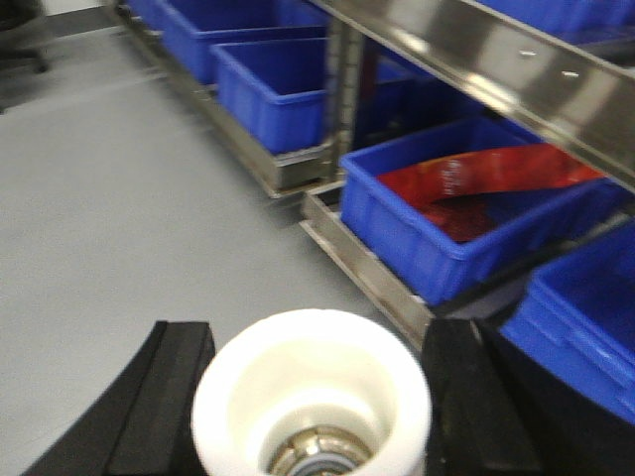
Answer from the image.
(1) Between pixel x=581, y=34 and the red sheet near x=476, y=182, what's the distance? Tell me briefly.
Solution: Roughly 0.60 metres.
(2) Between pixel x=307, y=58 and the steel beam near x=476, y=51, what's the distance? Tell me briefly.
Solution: Roughly 1.01 metres.
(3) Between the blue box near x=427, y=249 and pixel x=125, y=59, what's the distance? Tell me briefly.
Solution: Roughly 2.02 metres.
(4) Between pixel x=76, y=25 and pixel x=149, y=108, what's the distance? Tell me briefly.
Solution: Roughly 0.91 metres.
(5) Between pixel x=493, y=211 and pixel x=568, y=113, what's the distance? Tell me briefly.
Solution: Roughly 0.70 metres.
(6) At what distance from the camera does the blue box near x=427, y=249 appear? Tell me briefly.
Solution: 0.97 metres, roughly.
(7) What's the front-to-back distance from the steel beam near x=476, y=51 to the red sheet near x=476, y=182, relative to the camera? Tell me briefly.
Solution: The red sheet near x=476, y=182 is farther by 0.58 metres.
